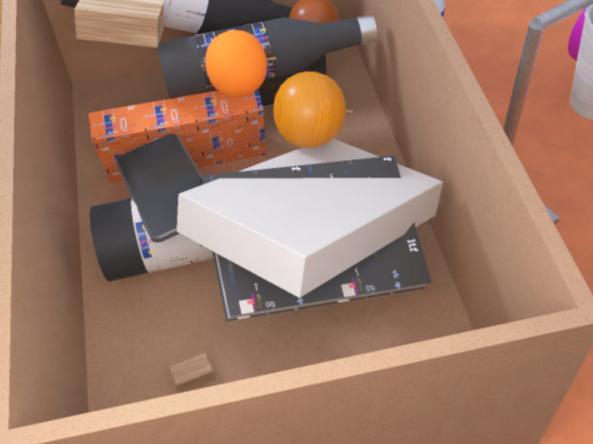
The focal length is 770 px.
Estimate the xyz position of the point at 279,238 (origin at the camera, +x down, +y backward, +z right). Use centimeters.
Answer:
(1.2, -56.7, -1.2)

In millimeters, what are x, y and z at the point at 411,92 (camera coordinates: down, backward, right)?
(-136, -803, 120)

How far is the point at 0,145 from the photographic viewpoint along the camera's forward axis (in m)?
0.62

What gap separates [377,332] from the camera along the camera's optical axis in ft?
2.46

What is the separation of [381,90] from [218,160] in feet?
0.71

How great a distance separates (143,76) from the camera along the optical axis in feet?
3.26

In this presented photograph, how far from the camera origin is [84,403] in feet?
2.30

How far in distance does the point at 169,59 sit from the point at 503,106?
414 mm

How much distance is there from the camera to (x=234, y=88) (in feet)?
2.45

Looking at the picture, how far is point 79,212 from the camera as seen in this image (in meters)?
0.86

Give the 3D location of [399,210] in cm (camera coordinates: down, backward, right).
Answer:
(-1.0, -64.4, 8.6)

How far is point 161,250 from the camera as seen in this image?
2.375 ft

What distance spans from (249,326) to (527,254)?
29.6 centimetres

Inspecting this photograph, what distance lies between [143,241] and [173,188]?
5.8cm

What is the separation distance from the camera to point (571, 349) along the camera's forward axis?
52.7cm

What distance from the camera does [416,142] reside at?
81.8 cm

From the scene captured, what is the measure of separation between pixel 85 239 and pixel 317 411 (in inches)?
16.32

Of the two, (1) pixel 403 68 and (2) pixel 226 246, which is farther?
(1) pixel 403 68

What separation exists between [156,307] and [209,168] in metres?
0.19
